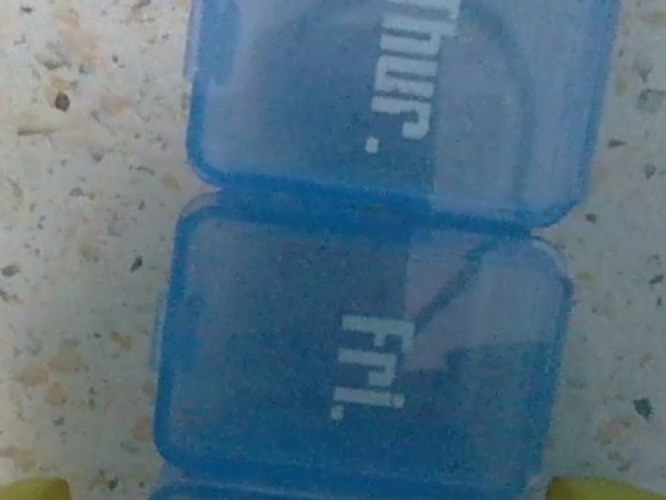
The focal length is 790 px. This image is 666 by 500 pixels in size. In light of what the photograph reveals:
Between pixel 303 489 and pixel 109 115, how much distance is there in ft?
0.163

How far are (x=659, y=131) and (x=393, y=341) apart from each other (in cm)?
4.7

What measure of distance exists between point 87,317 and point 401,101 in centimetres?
4.9

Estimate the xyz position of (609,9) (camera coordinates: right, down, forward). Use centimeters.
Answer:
(2.7, -2.4, 7.8)

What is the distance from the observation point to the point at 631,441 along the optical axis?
10.4 cm

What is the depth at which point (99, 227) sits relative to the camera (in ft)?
0.316

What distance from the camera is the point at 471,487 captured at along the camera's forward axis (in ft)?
0.272

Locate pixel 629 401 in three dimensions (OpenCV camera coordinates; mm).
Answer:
(38, 20, 104)

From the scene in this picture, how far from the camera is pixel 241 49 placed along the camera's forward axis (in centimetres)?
7.5

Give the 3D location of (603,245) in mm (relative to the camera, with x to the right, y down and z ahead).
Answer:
(34, -1, 101)

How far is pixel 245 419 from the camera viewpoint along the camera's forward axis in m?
0.080

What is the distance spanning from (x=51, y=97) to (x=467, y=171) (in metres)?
0.052

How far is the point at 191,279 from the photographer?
0.254 feet

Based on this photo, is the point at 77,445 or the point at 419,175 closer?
the point at 419,175

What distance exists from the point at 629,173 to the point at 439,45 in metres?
0.037

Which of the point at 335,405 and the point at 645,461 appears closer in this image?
the point at 335,405

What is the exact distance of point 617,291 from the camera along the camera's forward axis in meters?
0.102

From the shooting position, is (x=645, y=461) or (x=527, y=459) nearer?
(x=527, y=459)

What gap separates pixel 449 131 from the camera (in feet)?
0.254

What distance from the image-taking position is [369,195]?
0.078m
